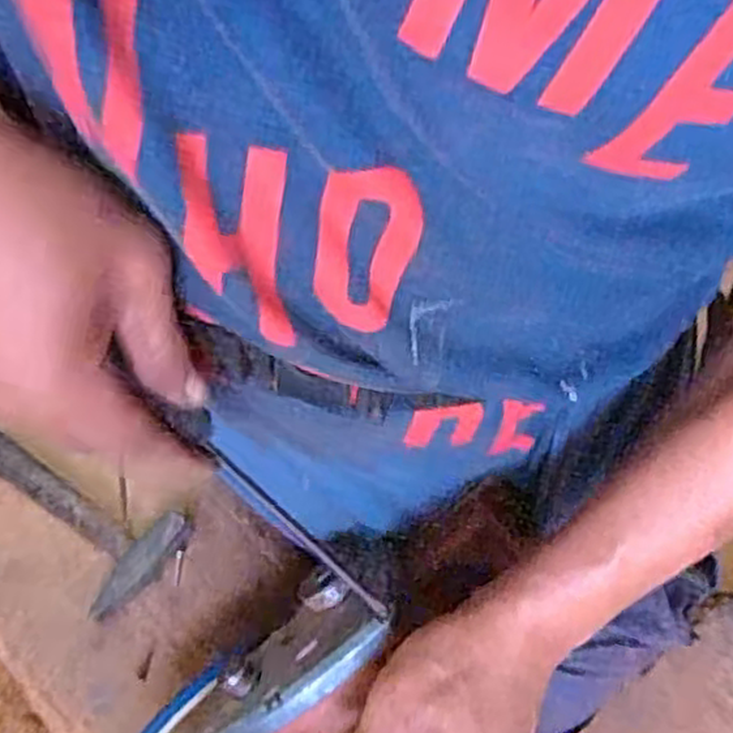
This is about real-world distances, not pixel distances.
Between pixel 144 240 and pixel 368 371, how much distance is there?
0.302ft

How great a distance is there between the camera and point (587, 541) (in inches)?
14.22

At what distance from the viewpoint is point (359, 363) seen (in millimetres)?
335

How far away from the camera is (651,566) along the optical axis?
0.359 metres

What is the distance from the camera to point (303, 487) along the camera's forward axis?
470 millimetres

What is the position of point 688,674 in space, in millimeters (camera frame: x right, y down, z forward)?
(211, 202, 518)

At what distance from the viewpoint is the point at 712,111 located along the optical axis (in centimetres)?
22.8

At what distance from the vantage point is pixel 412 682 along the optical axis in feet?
1.199

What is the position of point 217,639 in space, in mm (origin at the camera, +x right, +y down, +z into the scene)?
(-101, 192, 585)

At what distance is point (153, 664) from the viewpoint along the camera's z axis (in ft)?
1.900

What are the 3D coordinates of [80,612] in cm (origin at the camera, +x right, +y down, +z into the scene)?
(-19.8, 17.7, 60.8)

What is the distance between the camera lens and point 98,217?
0.309 meters

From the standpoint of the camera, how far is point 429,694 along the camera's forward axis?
36.3 cm
